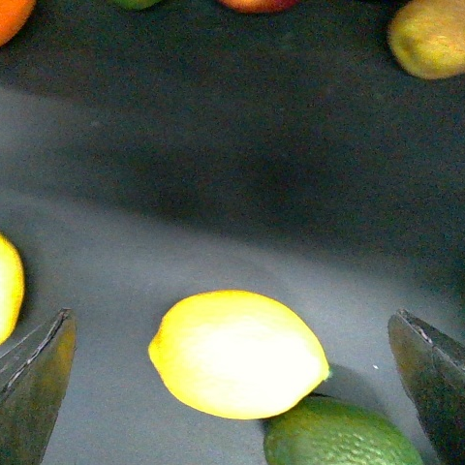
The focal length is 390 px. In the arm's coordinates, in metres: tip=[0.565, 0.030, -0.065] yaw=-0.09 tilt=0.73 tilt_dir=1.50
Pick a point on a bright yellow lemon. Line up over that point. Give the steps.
Bright yellow lemon: pixel (236, 354)
Where the gripper would land: (215, 320)
Error right in the image ≈ 0.010 m
Error up in the image ≈ -0.016 m
Image right, in the arm's axes = (cos(yaw), sin(yaw)) = (cos(-0.09), sin(-0.09)) = (0.996, -0.090)
Image up, in the arm's axes = (-sin(yaw), cos(yaw)) = (0.090, 0.996)
Move = error right × image right + error up × image up = 0.010 × (0.996, -0.090) + (-0.016) × (0.090, 0.996) = (0.009, -0.017) m
Target = tip + move = (0.565, 0.030) + (0.009, -0.017) = (0.574, 0.013) m
Distance to move = √(0.009² + (-0.017)²) = 0.019 m
Already lined up (within 0.02 m)? 0.019 < 0.02, so yes
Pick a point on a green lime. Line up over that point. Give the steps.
Green lime: pixel (338, 437)
Where the gripper would land: (215, 320)
Error right in the image ≈ 0.062 m
Error up in the image ≈ -0.057 m
Image right, in the arm's axes = (cos(yaw), sin(yaw)) = (cos(-0.09), sin(-0.09)) = (0.996, -0.090)
Image up, in the arm's axes = (-sin(yaw), cos(yaw)) = (0.090, 0.996)
Move = error right × image right + error up × image up = 0.062 × (0.996, -0.090) + (-0.057) × (0.090, 0.996) = (0.057, -0.062) m
Target = tip + move = (0.565, 0.030) + (0.057, -0.062) = (0.622, -0.032) m
Distance to move = √(0.057² + (-0.062)²) = 0.084 m
Already lined up (within 0.02 m)? 0.084 ≥ 0.02, so no
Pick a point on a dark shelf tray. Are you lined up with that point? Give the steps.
Dark shelf tray: pixel (207, 185)
Where the gripper would land: (215, 320)
Error right in the image ≈ -0.005 m
Error up in the image ≈ 0.084 m
Image right, in the arm's axes = (cos(yaw), sin(yaw)) = (cos(-0.09), sin(-0.09)) = (0.996, -0.090)
Image up, in the arm's axes = (-sin(yaw), cos(yaw)) = (0.090, 0.996)
Move = error right × image right + error up × image up = -0.005 × (0.996, -0.090) + 0.084 × (0.090, 0.996) = (0.003, 0.084) m
Target = tip + move = (0.565, 0.030) + (0.003, 0.084) = (0.568, 0.114) m
Distance to move = √(0.003² + 0.084²) = 0.084 m
Lined up (within 0.02 m)? 0.084 ≥ 0.02, so no
